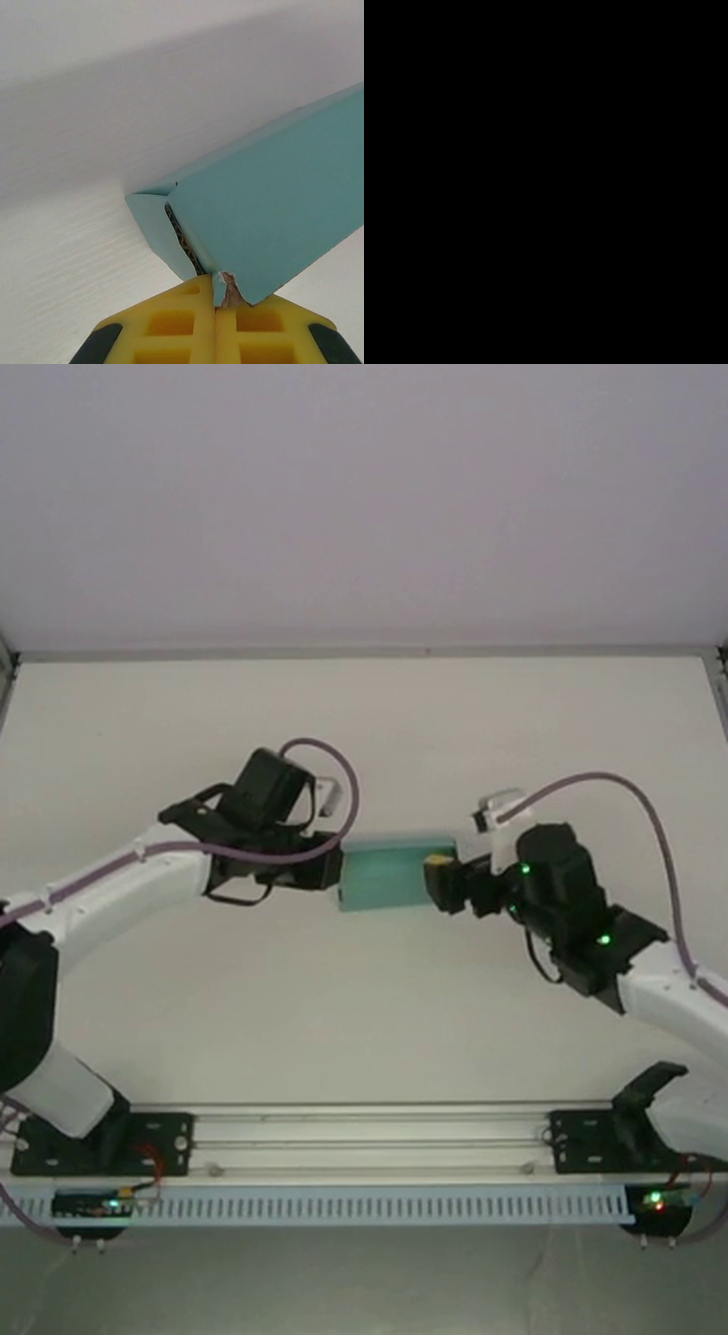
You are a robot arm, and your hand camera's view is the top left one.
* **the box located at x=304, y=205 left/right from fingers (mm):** 25 right
